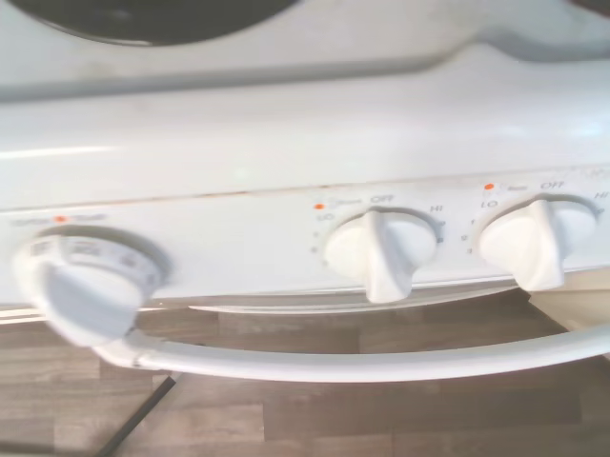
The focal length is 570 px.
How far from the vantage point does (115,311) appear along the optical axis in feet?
0.829

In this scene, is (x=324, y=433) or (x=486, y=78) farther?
(x=324, y=433)

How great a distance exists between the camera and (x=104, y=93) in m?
0.219

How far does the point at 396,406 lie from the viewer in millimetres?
1095

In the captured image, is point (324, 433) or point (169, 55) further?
point (324, 433)

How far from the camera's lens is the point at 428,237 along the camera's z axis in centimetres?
25.0

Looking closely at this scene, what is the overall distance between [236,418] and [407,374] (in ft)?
2.714

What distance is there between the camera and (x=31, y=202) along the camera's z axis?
223 millimetres

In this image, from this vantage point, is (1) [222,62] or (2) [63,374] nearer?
(1) [222,62]

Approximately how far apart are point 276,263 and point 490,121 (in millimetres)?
118

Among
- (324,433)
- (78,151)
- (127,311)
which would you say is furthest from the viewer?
(324,433)

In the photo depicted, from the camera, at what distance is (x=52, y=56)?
22.0 centimetres

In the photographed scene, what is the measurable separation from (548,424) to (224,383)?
622mm

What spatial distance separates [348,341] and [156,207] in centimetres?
89.5

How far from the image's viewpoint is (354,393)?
3.598 feet

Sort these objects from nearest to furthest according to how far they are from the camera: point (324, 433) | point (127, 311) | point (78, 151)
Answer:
point (78, 151) < point (127, 311) < point (324, 433)

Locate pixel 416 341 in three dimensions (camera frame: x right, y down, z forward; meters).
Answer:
(0.199, 0.208, 1.089)

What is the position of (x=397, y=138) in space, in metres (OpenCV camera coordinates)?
(0.031, -0.034, 0.208)

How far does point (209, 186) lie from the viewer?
0.222 m

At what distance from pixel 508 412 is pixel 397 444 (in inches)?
8.62

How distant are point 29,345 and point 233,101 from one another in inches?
42.68

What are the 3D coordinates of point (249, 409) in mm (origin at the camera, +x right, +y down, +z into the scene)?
(-121, 339, 1093)

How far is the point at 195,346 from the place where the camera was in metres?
0.346
